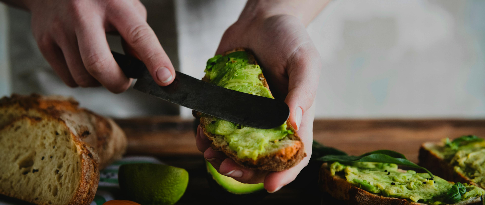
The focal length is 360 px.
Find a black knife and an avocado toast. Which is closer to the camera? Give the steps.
Black knife: pixel (208, 96), depth ≈ 33.9 cm
Avocado toast: pixel (242, 136), depth ≈ 29.4 cm
Depths: 29.4 < 33.9
Answer: avocado toast
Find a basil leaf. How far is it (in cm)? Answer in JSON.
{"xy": [373, 159], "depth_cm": 36.2}
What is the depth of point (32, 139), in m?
0.40
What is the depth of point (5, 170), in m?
0.39
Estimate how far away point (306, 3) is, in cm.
49.5
